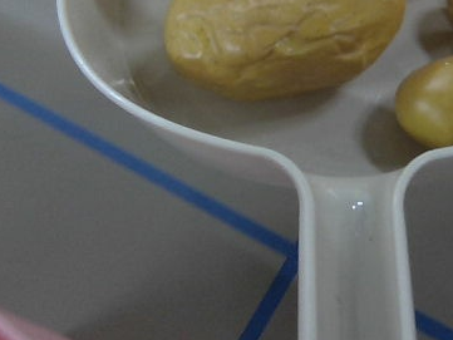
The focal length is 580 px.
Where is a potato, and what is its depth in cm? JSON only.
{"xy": [287, 16], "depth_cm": 19.1}
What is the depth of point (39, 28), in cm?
49.2
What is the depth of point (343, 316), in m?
0.15
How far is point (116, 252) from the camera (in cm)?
42.0
